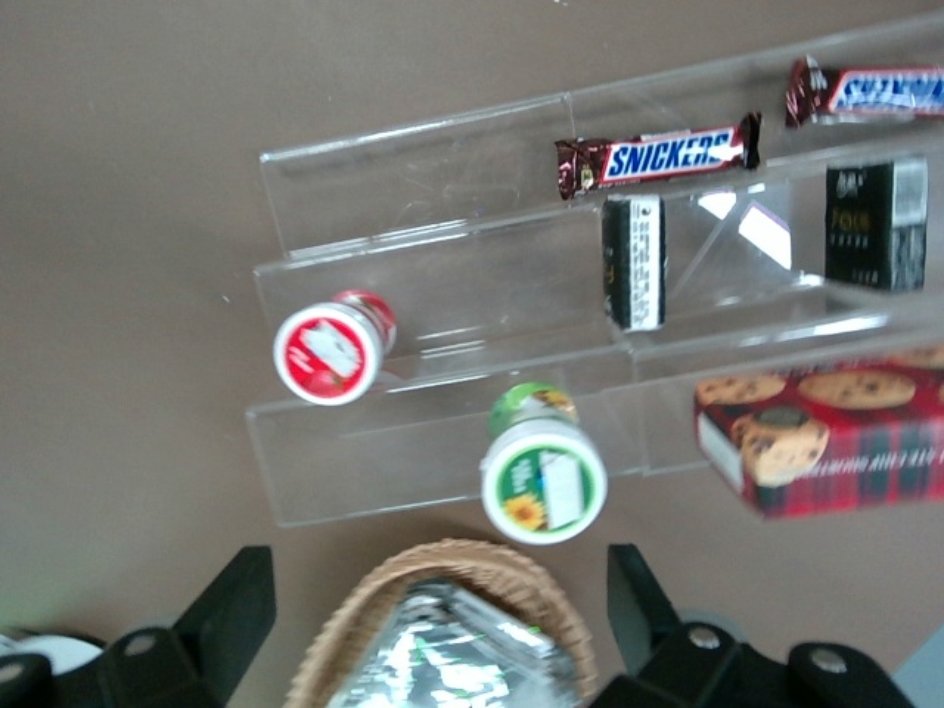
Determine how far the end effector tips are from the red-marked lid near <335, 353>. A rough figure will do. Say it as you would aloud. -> Seventeen centimetres.
